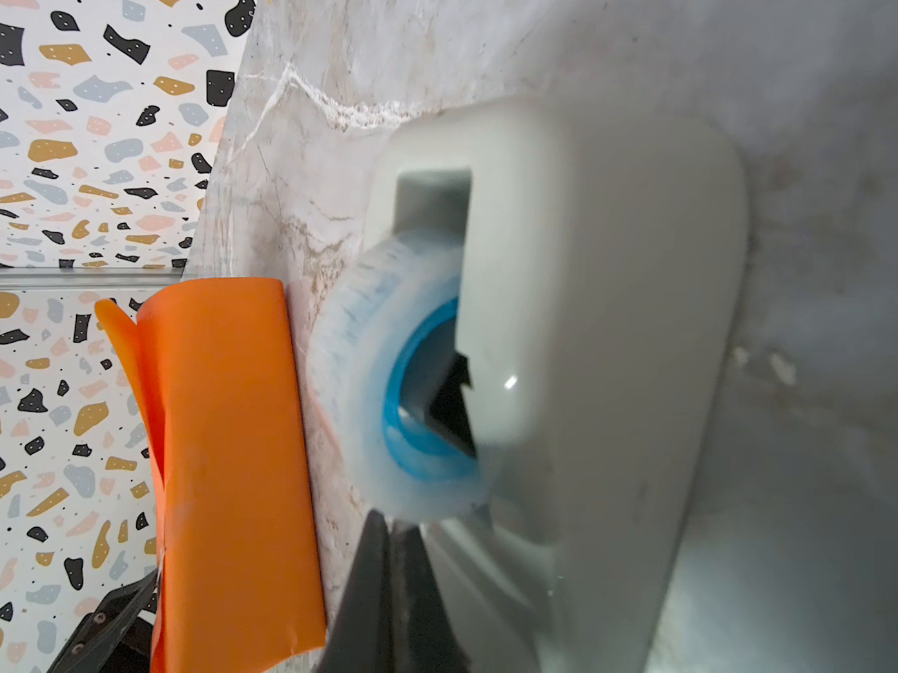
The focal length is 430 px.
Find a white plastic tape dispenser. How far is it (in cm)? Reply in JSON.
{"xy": [518, 343], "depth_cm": 6.0}
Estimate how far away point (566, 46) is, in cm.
10.8
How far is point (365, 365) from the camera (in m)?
0.066
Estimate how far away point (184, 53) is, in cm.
46.4
